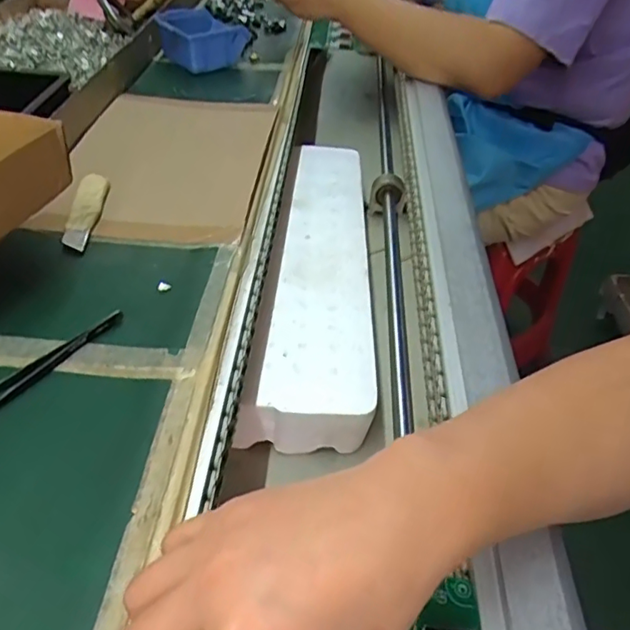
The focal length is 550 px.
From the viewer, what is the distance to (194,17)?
831mm

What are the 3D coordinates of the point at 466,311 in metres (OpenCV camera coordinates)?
(0.112, -0.003, 0.406)

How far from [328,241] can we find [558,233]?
0.608 meters

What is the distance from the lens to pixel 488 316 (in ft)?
1.315

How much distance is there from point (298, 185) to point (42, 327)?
1.204 feet

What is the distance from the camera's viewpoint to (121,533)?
0.267 meters

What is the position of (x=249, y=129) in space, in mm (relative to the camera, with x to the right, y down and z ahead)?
(-74, -209, 622)

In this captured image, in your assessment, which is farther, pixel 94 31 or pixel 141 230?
pixel 94 31

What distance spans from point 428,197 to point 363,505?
1.253 ft

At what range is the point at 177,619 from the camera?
7.63 inches

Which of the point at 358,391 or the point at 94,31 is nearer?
the point at 358,391

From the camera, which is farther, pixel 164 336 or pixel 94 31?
pixel 94 31

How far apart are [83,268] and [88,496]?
203 millimetres

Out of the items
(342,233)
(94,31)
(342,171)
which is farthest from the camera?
(94,31)

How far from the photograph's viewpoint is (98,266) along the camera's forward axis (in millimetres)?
428

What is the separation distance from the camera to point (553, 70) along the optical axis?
76.5 centimetres

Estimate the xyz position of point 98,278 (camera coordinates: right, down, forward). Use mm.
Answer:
(-164, -27, 416)

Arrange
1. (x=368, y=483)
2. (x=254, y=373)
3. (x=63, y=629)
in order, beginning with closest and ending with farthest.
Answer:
(x=368, y=483)
(x=63, y=629)
(x=254, y=373)

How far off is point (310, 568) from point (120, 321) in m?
0.247

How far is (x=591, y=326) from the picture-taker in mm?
1455

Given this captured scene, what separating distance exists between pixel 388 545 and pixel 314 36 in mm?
1014

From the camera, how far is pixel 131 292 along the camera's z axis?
1.325 ft

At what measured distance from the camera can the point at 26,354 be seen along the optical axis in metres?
0.355
